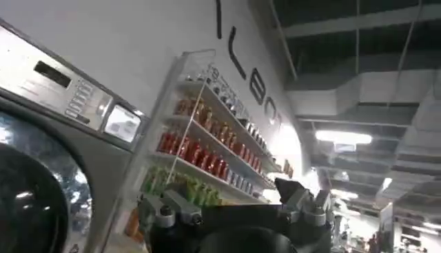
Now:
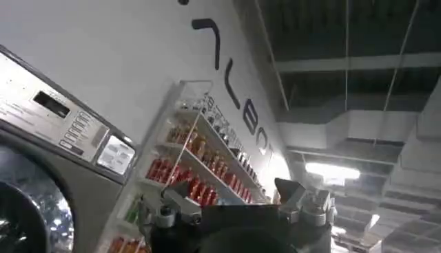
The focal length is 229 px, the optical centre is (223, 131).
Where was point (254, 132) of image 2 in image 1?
[262, 102]
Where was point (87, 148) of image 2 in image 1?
[92, 116]
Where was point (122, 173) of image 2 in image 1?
[130, 141]
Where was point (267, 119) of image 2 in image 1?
[274, 88]
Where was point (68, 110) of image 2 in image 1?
[69, 79]
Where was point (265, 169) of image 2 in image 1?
[274, 139]
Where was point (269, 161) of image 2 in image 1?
[278, 130]
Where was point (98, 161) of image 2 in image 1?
[106, 130]
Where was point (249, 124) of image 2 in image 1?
[256, 94]
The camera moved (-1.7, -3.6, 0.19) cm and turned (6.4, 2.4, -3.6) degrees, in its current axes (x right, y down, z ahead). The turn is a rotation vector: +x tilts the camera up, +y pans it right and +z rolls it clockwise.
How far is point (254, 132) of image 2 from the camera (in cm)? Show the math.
Match in image 1: (262, 102)
Lens distortion: small
Without the rotation = (262, 102) rotated by (-6.4, -2.4, 3.6) degrees = (253, 130)
Disparity in y = 130 - 132 = -2 px, too small to triangulate
Estimated depth: about 410.0 cm
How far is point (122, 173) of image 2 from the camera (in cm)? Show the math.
Match in image 1: (130, 141)
Lens distortion: small
Without the rotation = (130, 141) rotated by (-6.4, -2.4, 3.6) degrees = (116, 161)
Disparity in y = 161 - 173 = -12 px
Pixels from centre = 161 - 131 = 30 px
Depth = (focal length * move down - pixels from centre * move ahead) / disparity = (229 * (-3.6) - 30 * 0.19) / (-12) = (-824.4 - 5.7) / (-12) = -830.1 / (-12) = 69.2 cm
